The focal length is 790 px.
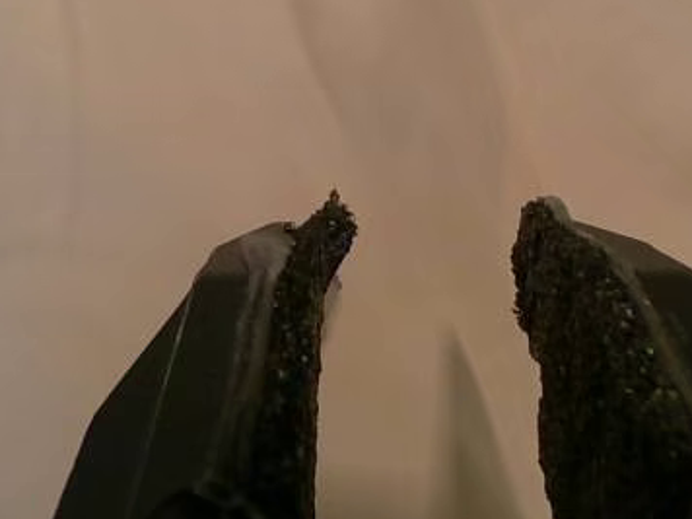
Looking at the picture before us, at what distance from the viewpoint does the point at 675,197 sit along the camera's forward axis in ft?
0.78

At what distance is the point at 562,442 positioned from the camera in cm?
8.6

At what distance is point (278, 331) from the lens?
7.5 centimetres

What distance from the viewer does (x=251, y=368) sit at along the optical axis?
0.230 feet

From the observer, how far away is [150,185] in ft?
0.39

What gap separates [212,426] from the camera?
0.07 m

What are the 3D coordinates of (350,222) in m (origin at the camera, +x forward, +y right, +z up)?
(0.114, 0.001, 0.005)

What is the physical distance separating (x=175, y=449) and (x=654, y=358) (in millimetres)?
41

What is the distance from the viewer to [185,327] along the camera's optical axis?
74 millimetres

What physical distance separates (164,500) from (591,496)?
41 mm

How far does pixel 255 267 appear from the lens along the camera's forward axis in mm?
82

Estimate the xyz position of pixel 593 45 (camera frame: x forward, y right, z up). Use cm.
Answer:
(27.4, 8.9, 7.6)

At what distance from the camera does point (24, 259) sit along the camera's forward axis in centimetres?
10.6

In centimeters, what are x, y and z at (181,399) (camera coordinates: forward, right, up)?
(6.8, -1.4, -1.2)
